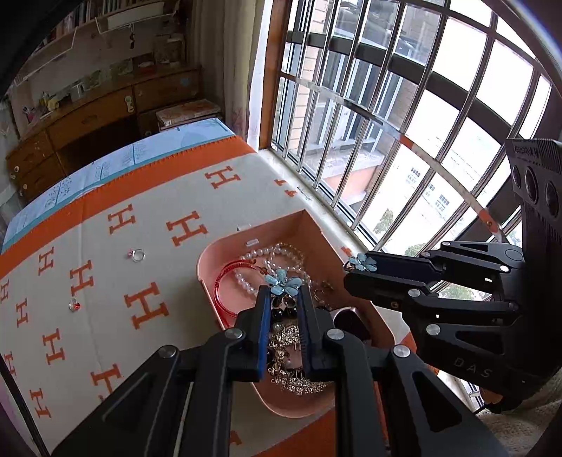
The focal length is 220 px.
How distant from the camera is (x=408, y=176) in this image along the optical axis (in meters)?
0.485

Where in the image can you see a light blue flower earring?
(283, 281)

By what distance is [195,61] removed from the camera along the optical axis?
801 millimetres

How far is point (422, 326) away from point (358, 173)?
2.213 ft

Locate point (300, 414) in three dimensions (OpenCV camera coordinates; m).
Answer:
(0.016, 0.137, 0.127)

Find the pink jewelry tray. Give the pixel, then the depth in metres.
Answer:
[207,261], 0.199 metres

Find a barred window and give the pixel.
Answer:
(403, 123)

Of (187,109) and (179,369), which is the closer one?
(179,369)

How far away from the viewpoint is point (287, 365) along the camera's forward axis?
0.176 meters

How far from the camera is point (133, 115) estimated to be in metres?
0.747

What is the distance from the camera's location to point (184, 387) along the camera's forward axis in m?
0.061

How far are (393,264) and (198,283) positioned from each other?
0.635ft

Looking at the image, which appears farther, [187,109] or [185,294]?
[187,109]

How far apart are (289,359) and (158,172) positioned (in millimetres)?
351

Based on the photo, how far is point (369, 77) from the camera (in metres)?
0.447

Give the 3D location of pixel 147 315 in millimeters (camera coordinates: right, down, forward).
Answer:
(-143, 83, 191)

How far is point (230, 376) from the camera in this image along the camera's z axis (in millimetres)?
63

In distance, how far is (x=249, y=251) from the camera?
0.242 metres

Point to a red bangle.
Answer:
(228, 281)

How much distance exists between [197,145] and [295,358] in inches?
16.00

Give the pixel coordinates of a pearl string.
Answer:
[269, 251]

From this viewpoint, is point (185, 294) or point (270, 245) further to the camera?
point (270, 245)
